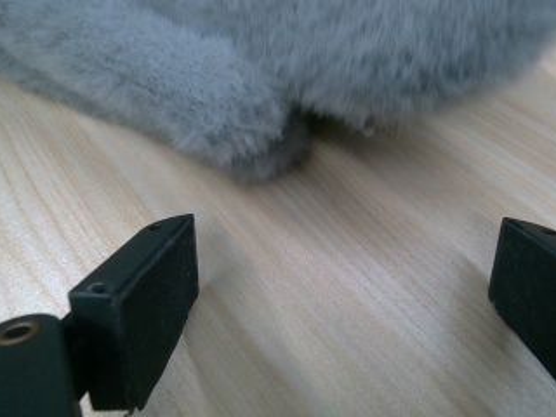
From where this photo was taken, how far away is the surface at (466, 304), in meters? The camera is 0.099 m from the surface at (466, 304).
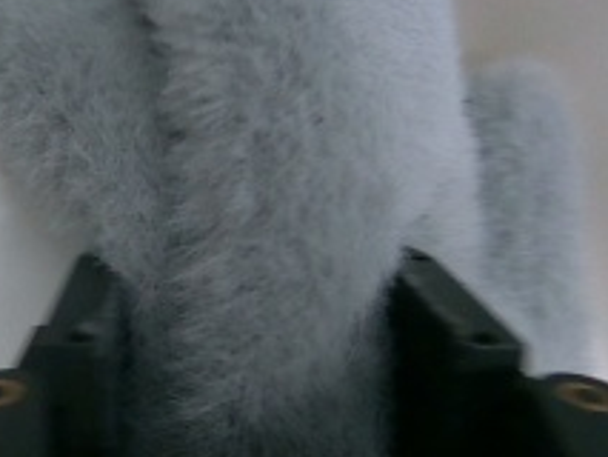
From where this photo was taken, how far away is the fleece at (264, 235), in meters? The camera is 0.085 m from the fleece at (264, 235).
